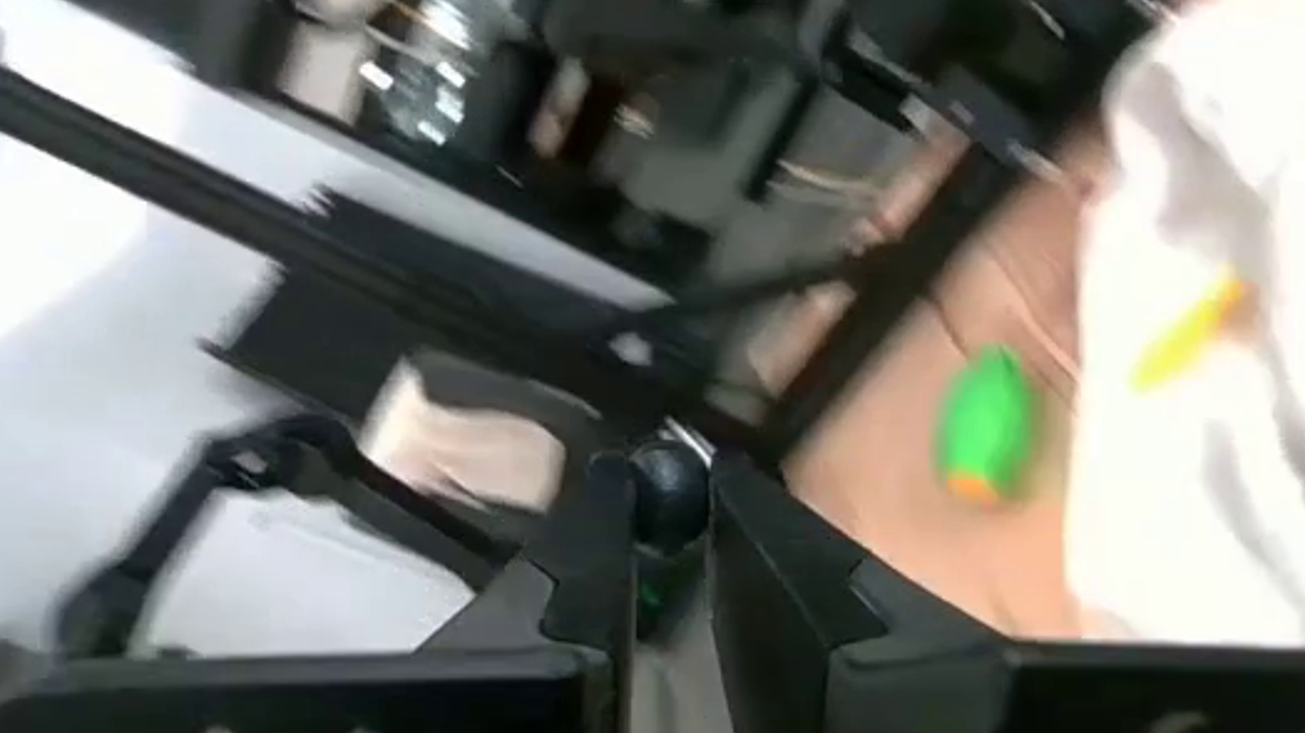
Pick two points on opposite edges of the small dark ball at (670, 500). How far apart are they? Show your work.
True span ≈ 1.4 cm
Opposite edges: (666, 440), (675, 552)
Apparent span = √((675 − 666)² + (552 − 440)²) = 112 px
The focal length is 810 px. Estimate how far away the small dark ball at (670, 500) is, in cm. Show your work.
Depth = focal length × true span / apparent span = 810 × 1.4 / 112 = 10.1 cm
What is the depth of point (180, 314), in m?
2.789
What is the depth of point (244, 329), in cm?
271.8
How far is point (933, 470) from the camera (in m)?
0.521
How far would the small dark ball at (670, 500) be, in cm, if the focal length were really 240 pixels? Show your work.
Depth = focal length × true span / apparent span = 240 × 1.4 / 112 = 3.0 cm
